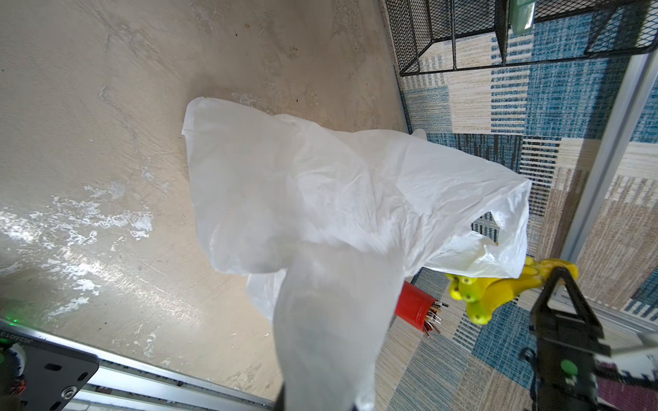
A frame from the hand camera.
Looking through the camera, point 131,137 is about 274 millimeters away.
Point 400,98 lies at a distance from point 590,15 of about 324 millimeters.
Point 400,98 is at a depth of 603 millimeters.
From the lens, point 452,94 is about 548 millimeters away.
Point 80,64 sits 236 millimeters from the camera.
